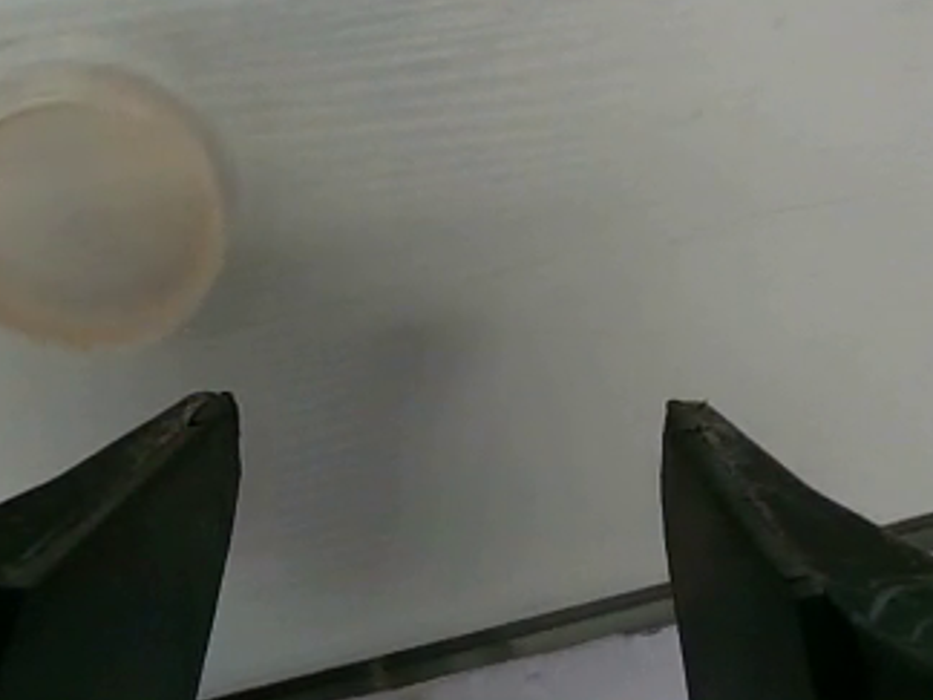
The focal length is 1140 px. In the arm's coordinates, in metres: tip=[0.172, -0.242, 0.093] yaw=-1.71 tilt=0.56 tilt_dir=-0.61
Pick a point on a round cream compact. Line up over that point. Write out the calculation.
Round cream compact: at (82, 205)
Spot straight below the gripper: (348, 228)
Offset right in the picture ≈ -0.048 m
Offset up in the picture ≈ 0.011 m
Picture right, in the arm's axes = (cos(yaw), sin(yaw)) = (cos(-1.71), sin(-1.71)) = (-0.139, -0.990)
Picture up, in the arm's axes = (-sin(yaw), cos(yaw)) = (0.990, -0.139)
Move = offset right × picture right + offset up × picture up = -0.048 × (-0.139, -0.990) + 0.011 × (0.990, -0.139) = (0.018, 0.046) m
Target = tip + move = (0.172, -0.242) + (0.018, 0.046) = (0.190, -0.196) m
Length of the move = √(0.018² + 0.046²) = 0.049 m
Lined up already (within 0.02 m)? 0.049 ≥ 0.02, so no
